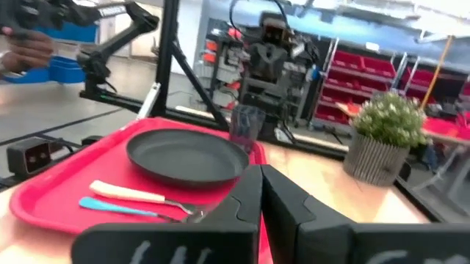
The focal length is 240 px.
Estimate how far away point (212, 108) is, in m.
0.739
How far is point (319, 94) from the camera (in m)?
3.743
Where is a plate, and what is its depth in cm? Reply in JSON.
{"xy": [187, 155], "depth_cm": 52.3}
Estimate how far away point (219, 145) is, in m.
0.569
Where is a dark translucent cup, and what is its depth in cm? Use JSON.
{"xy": [246, 126], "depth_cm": 58.3}
